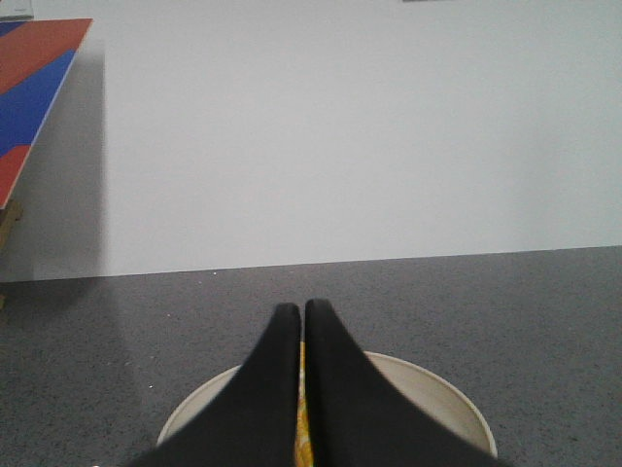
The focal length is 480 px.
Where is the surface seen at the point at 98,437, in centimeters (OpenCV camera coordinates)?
(-14.1, 15.7, 34.1)

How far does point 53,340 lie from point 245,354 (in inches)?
8.26

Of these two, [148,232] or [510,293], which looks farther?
[148,232]

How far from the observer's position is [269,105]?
653 mm

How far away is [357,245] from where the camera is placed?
2.302 feet

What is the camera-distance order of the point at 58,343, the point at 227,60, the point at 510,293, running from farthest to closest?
the point at 227,60, the point at 510,293, the point at 58,343

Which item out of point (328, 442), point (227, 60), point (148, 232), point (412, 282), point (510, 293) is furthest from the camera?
point (148, 232)

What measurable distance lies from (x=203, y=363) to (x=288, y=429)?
394 mm

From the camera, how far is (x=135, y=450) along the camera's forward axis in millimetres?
326

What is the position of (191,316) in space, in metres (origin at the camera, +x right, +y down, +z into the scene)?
(-0.118, 0.114, 0.536)

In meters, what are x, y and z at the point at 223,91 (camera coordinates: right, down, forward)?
(-0.101, -0.165, 0.647)

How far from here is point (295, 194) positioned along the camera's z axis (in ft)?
2.237

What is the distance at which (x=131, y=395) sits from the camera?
39.1cm

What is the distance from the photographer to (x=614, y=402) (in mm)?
340

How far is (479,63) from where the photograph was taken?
649 millimetres

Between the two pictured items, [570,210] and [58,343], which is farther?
[570,210]

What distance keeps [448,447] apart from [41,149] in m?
0.710

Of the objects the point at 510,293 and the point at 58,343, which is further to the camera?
the point at 510,293

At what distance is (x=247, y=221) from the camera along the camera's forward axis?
0.688 m

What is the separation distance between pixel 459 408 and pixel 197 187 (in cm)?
46.6

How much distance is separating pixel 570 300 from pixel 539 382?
0.620ft

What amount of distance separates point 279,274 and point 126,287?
0.666ft

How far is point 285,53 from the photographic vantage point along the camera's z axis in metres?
0.639
